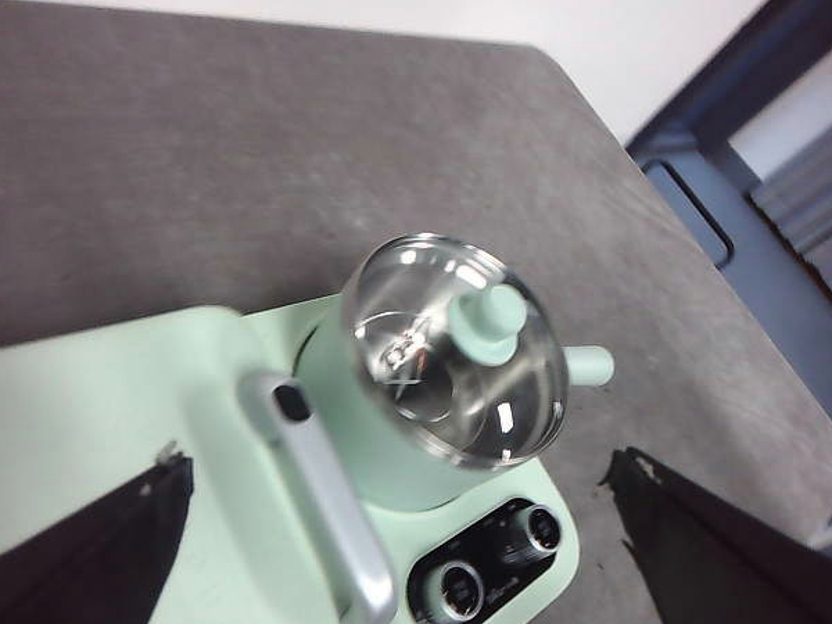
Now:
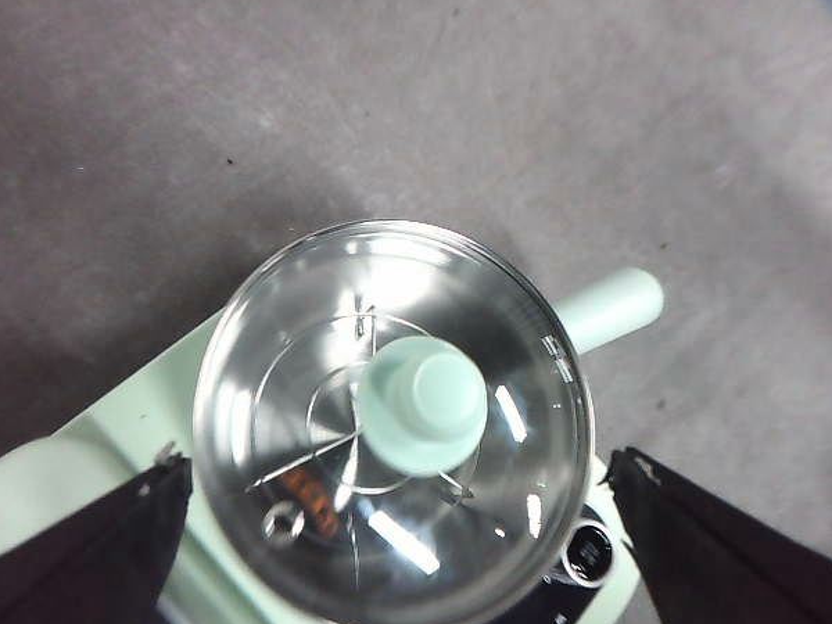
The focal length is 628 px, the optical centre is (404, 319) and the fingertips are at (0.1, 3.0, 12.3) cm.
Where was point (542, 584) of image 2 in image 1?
[505, 546]
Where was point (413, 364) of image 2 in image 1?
[488, 291]
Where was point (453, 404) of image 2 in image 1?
[508, 313]
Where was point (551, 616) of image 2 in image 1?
[509, 573]
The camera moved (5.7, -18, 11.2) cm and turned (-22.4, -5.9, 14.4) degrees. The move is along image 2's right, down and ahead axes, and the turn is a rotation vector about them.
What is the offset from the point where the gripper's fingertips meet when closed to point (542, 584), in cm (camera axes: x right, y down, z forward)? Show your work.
Same point in image 1: (505, 546)
Lens distortion: small
With the camera's turn undone = (505, 546) rotated by (22.4, 5.9, -14.4) degrees = (588, 257)
Shift in y = 257 - 584 = -327 px
Pixels from centre = 257 - 319 = -62 px
Depth = (focal length * move down - pixels from centre * move ahead) / shift = (628 * (-18) - (-62) * 11.2) / (-327) = (-11304 - (-694.4)) / (-327) = -10609.6 / (-327) = 32.4 cm
Right of the camera = (x - centre x) * depth / focal length = (542 - 404) * 32.4 / 628 = 7.1 cm
Down from the camera = (y - centre y) * depth / focal length = (584 - 319) * 32.4 / 628 = 13.7 cm
From the fingertips = (right, down, depth) - fingertips = (7.1, 13.7, 32.4) - (0.1, 3.0, 12.3) = (7.0, 10.7, 20.1) cm
If I closed now, would that point be between the fingertips? no
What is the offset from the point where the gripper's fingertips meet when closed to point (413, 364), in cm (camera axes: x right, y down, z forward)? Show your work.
Same point in image 1: (488, 291)
Lens distortion: small
With the camera's turn undone = (488, 291) rotated by (22.4, 5.9, -14.4) degrees = (523, -7)
Shift in y = -7 - 364 = -371 px
Pixels from centre = -7 - 319 = -326 px
Depth = (focal length * move down - pixels from centre * move ahead) / shift = (628 * (-18) - (-326) * 11.2) / (-371) = (-11304 - (-3651.2)) / (-371) = -7652.8 / (-371) = 20.6 cm
Right of the camera = (x - centre x) * depth / focal length = (413 - 404) * 20.6 / 628 = 0.3 cm
Down from the camera = (y - centre y) * depth / focal length = (364 - 319) * 20.6 / 628 = 1.5 cm
From the fingertips = (right, down, depth) - fingertips = (0.3, 1.5, 20.6) - (0.1, 3.0, 12.3) = (0.2, -1.5, 8.3) cm
If I closed now, would that point be between the fingertips? no
